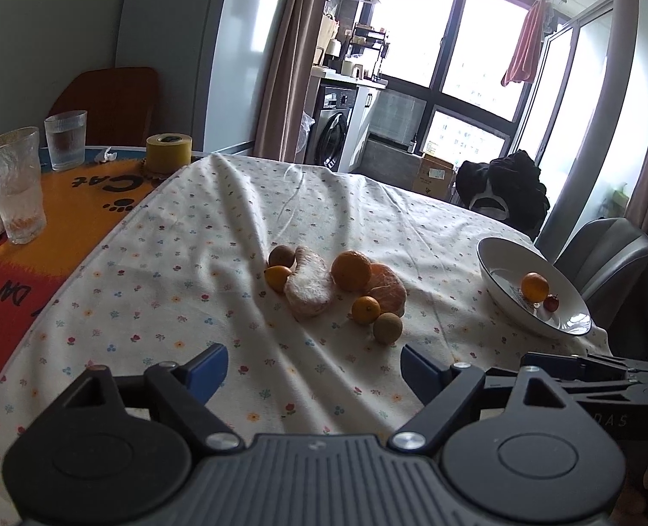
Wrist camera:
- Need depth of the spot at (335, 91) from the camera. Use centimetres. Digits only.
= 166.6
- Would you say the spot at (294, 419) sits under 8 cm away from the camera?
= No
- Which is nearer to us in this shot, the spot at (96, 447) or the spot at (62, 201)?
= spot at (96, 447)
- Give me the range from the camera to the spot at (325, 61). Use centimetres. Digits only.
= 189.3
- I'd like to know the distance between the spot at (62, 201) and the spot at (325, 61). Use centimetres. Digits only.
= 207.3
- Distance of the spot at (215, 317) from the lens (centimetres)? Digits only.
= 24.7
